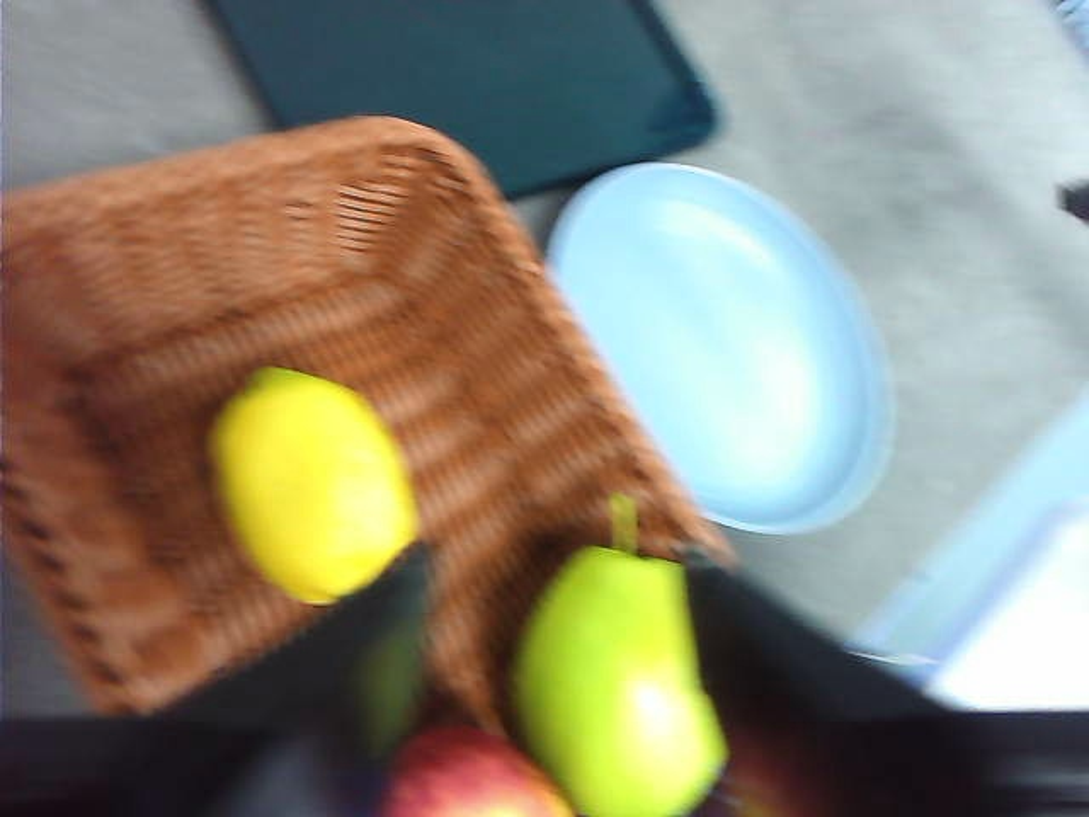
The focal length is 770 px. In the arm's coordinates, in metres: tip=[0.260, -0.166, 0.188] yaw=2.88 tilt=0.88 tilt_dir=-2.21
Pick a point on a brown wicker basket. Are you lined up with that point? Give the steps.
Brown wicker basket: at (119, 273)
Going straight down, the gripper lands at: (360, 677)
Gap right in the image ~ -0.100 m
Gap up in the image ~ 0.121 m
Image right, in the arm's axes = (cos(yaw), sin(yaw)) = (cos(2.88), sin(2.88)) = (-0.966, 0.259)
Image up, in the arm's axes = (-sin(yaw), cos(yaw)) = (-0.259, -0.966)
Move = gap right * image right + gap up * image up = -0.100 * (-0.966, 0.259) + 0.121 * (-0.259, -0.966) = (0.065, -0.143) m
New position = tip + move = (0.260, -0.166) + (0.065, -0.143) = (0.325, -0.309) m
Distance to move = sqrt(0.065**2 + (-0.143)**2) = 0.157 m
Lined up (within 0.02 m)? 0.157 >= 0.02, so no
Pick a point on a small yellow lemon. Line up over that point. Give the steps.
Small yellow lemon: at (312, 484)
Going straight down, the gripper lands at: (360, 677)
Gap right in the image ~ -0.032 m
Gap up in the image ~ 0.048 m
Image right, in the arm's axes = (cos(yaw), sin(yaw)) = (cos(2.88), sin(2.88)) = (-0.966, 0.259)
Image up, in the arm's axes = (-sin(yaw), cos(yaw)) = (-0.259, -0.966)
Move = gap right * image right + gap up * image up = -0.032 * (-0.966, 0.259) + 0.048 * (-0.259, -0.966) = (0.018, -0.055) m
New position = tip + move = (0.260, -0.166) + (0.018, -0.055) = (0.278, -0.221) m
Distance to move = sqrt(0.018**2 + (-0.055)**2) = 0.058 m
Lined up to begin with (within 0.02 m)? 0.058 >= 0.02, so no
